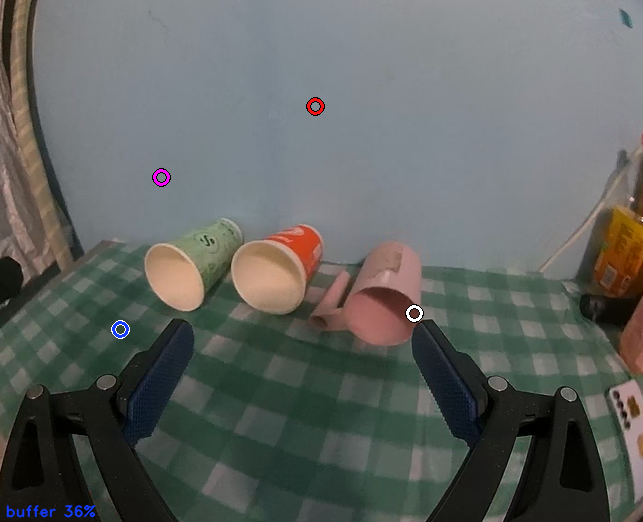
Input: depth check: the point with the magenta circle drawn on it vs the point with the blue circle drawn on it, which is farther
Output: the point with the magenta circle drawn on it
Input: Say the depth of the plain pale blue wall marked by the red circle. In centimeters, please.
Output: 30.0 cm
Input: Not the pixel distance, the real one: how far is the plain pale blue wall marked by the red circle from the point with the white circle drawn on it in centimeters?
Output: 25.0 cm
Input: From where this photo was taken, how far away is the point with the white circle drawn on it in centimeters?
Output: 26.7 cm
